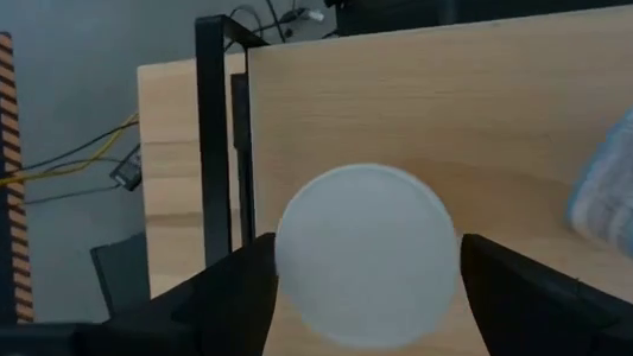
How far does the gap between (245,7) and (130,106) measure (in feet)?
1.790

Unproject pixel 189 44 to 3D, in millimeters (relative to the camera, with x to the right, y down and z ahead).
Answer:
(-422, -446, 1325)

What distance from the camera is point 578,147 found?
0.419 feet

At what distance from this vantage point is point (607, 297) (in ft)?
0.215

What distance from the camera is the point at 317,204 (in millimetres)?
96

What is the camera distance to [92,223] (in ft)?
4.819

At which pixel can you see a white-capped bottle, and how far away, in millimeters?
(365, 256), 93 millimeters

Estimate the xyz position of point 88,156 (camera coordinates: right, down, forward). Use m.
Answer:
(-0.836, -0.080, 1.467)

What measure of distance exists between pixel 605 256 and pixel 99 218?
1.610m

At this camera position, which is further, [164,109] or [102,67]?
[102,67]

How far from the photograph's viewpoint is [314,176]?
0.161 m

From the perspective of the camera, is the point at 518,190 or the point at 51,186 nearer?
the point at 518,190

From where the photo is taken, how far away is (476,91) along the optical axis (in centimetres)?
13.8

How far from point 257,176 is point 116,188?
1.429 m

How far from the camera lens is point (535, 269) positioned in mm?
78

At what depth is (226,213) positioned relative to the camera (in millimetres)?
138

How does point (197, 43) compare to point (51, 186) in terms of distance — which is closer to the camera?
point (197, 43)

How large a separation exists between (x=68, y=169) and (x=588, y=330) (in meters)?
1.739
